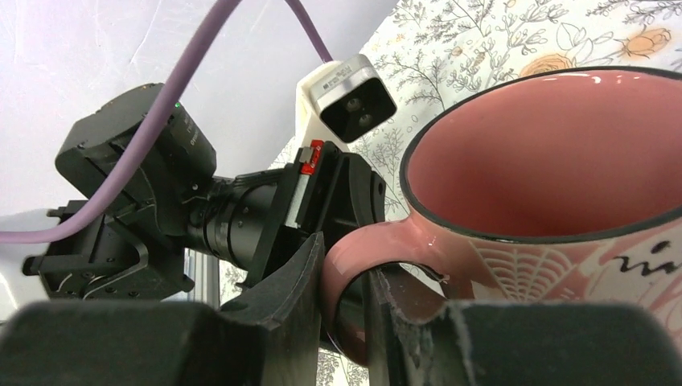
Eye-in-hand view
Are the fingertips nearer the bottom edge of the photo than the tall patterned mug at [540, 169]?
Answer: yes
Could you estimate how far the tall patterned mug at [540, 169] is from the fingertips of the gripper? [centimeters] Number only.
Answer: 8.4
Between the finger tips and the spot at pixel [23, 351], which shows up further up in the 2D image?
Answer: the finger tips
